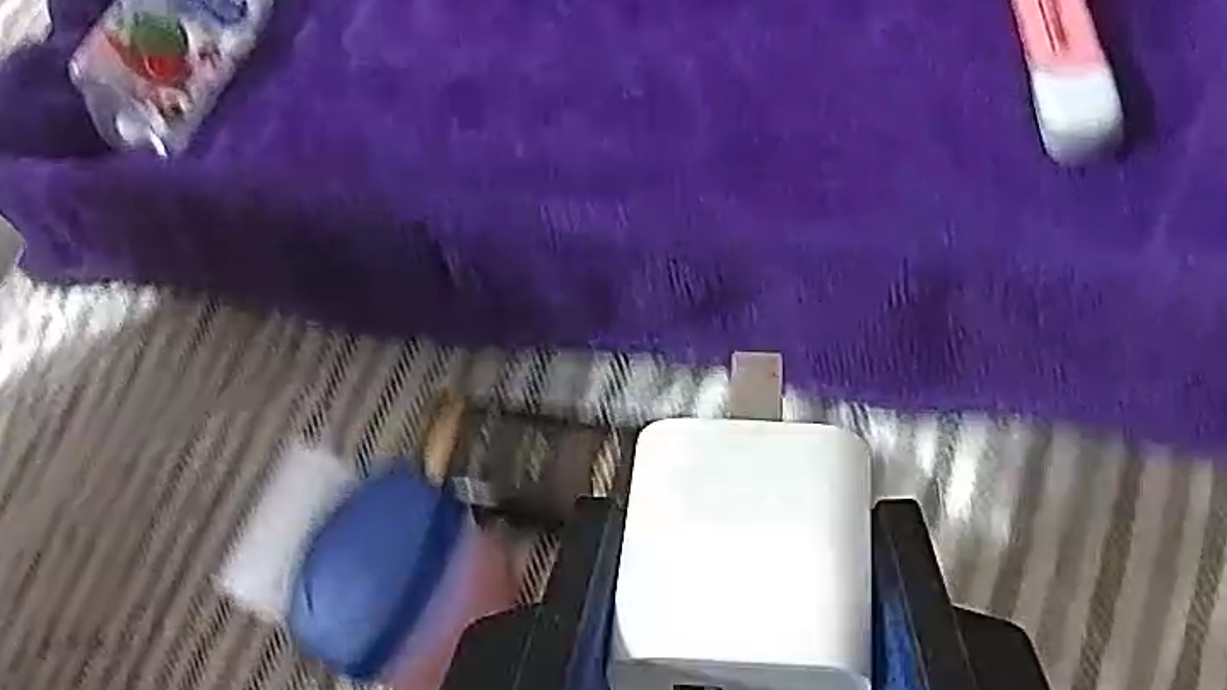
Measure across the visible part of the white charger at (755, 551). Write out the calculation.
Physical size ≈ 2.5 cm
Edge pixels: (620, 544), (871, 558)
Size in the image = √((871 − 620)² + (558 − 544)²) = 251 px
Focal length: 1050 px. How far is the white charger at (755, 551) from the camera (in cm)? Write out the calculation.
Depth = focal length × physical size ÷ size in the image = 1050 × 2.5 ÷ 251 = 10.5 cm
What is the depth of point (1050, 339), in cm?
15.4
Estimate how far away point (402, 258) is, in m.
0.189
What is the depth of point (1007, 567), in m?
0.160
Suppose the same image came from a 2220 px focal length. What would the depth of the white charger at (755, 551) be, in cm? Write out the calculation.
Depth = focal length × physical size ÷ size in the image = 2220 × 2.5 ÷ 251 = 22.1 cm
